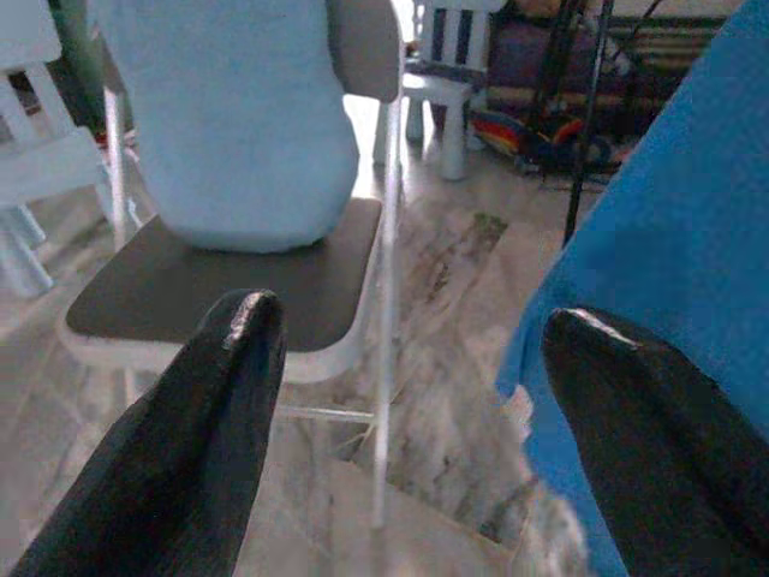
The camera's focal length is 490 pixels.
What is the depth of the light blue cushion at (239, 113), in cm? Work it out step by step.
True size ≈ 25.5 cm
Endpoints: (139, 136), (342, 91)
Apparent size = √((342 − 139)² + (136 − 91)²) = 208 px
Distance from the camera = focal length × true size ÷ apparent size = 490 × 25.5 ÷ 208 = 60.1 cm
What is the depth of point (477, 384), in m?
0.99
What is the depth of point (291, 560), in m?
0.75
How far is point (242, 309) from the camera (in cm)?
8.6
